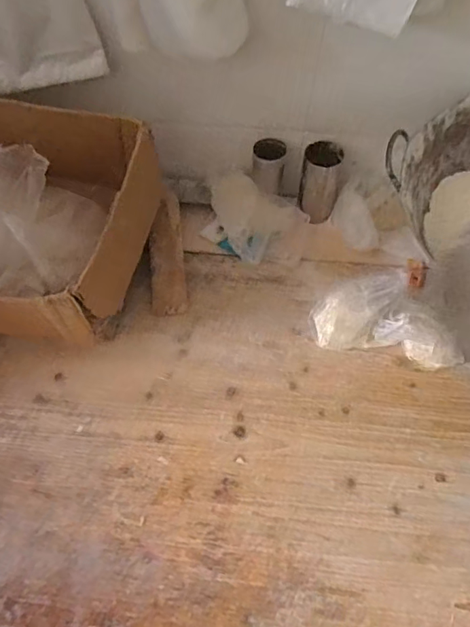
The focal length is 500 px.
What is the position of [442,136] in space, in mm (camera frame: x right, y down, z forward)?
(339, -294, 832)

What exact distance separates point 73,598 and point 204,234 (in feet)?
2.124

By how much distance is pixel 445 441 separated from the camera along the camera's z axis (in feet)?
2.605

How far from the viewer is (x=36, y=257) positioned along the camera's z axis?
704mm

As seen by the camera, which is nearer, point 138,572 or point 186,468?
point 138,572

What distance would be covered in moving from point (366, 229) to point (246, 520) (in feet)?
1.845

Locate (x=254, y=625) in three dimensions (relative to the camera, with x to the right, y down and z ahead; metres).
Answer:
(0.023, 0.398, 0.655)

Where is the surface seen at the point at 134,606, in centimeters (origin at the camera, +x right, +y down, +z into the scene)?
(-13.3, 38.3, 66.1)

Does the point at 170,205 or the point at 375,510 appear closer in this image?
the point at 375,510

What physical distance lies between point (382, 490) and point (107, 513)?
40.0 centimetres

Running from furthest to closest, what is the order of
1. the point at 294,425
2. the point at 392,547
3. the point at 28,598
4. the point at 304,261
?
the point at 304,261 > the point at 294,425 > the point at 392,547 > the point at 28,598

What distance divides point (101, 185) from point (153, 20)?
0.409 metres

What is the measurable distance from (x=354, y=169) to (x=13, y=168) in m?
0.641

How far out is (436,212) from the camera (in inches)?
32.14

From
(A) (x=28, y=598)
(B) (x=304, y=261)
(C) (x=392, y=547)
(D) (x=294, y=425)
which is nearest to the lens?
(A) (x=28, y=598)

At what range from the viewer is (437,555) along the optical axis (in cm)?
71.5

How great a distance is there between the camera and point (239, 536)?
27.96 inches

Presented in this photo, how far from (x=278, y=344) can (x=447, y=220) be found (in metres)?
0.336

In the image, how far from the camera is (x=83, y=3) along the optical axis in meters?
0.746

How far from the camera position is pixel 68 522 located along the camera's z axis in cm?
70.3

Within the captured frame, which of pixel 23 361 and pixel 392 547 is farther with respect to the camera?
pixel 23 361

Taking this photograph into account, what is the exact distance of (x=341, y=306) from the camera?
0.857 meters

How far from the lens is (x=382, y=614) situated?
2.207 feet
